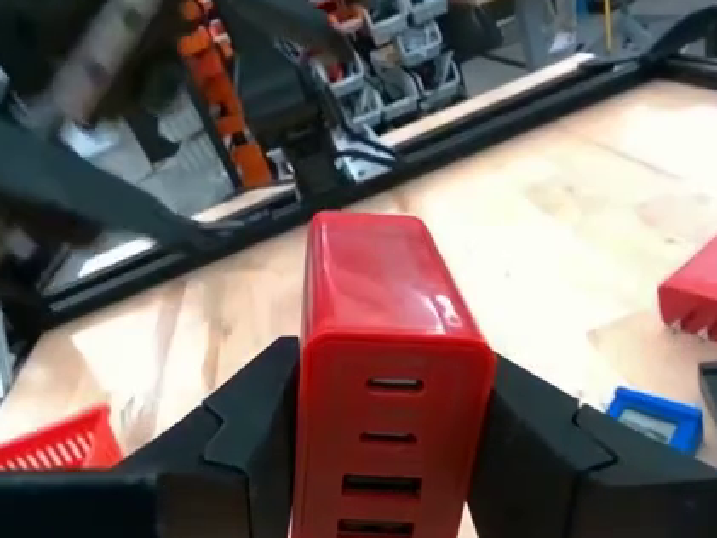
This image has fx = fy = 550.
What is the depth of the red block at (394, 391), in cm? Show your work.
Physical size ≈ 2.7 cm
Edges: (300, 386), (487, 397)
Size in the image = √((487 - 300)² + (397 - 386)²) = 187 px
Distance from the camera = focal length × physical size / size in the image = 550 × 2.7 / 187 = 7.9 cm
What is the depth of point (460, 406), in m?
0.080
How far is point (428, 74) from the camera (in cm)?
211.6
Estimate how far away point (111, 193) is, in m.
0.139
